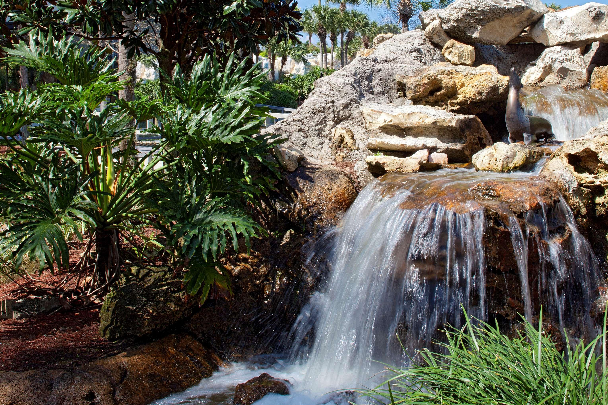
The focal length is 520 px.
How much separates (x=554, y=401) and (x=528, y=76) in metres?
9.10

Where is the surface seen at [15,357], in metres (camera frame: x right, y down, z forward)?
(-2.71, 1.46, 5.02)

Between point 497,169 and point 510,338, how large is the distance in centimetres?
224

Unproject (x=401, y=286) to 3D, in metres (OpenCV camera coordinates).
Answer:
(0.99, 0.85, 5.26)

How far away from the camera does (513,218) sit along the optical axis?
16.7ft

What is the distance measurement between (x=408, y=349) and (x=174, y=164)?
3.03 meters

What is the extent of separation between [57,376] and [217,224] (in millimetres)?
1891

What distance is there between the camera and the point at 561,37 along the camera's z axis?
975 cm

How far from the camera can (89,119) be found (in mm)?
4931

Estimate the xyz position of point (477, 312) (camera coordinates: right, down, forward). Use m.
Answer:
(1.70, 1.08, 5.06)

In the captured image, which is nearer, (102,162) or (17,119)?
(17,119)

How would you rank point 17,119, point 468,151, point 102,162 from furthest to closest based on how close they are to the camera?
1. point 468,151
2. point 102,162
3. point 17,119

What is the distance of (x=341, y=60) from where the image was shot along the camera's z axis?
50.1 m

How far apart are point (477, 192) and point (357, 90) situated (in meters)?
3.92

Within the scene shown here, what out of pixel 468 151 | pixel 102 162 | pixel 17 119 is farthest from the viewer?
pixel 468 151

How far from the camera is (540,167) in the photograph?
656cm

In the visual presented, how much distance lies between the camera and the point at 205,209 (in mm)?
4894

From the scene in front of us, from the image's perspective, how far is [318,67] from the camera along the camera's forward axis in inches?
1872

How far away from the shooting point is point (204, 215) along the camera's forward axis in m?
4.87

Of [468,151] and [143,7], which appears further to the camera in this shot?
[468,151]

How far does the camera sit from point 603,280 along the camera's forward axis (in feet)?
18.1

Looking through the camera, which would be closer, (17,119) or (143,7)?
(17,119)

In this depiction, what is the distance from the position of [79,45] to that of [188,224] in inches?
116
